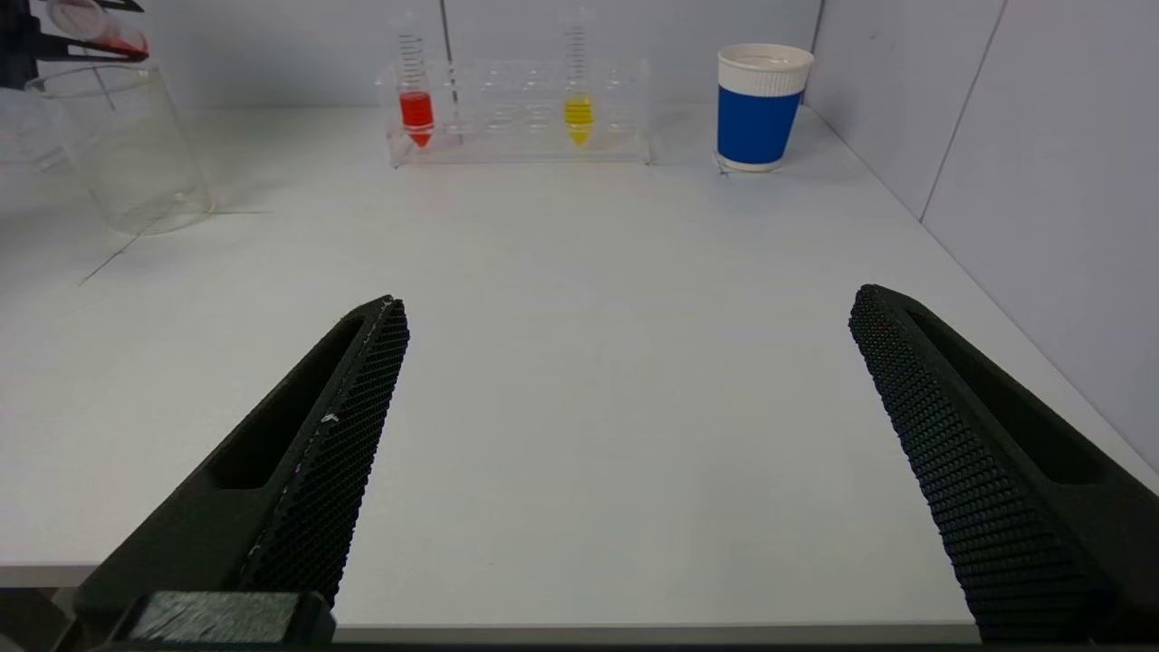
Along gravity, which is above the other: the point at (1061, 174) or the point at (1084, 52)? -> The point at (1084, 52) is higher.
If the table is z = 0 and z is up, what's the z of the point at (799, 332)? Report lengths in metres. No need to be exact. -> It's 0.00 m up.
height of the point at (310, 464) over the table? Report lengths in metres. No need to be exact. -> It's 0.15 m up.
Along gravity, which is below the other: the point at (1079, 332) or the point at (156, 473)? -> The point at (156, 473) is lower.
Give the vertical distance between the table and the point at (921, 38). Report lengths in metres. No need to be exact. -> It's 0.11 m up.
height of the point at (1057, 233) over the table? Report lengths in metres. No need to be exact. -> Its height is 0.06 m.
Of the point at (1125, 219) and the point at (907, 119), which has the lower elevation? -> It's the point at (907, 119).
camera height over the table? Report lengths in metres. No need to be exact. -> The camera is at 0.21 m.
